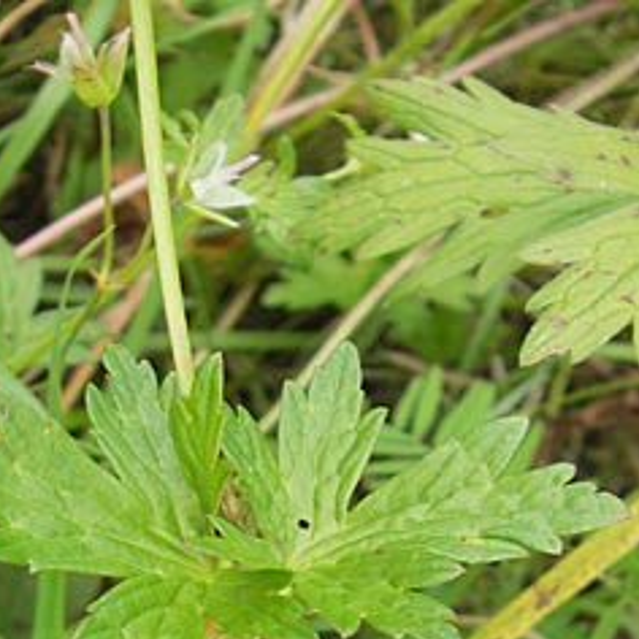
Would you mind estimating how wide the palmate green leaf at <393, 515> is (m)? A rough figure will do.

0.04

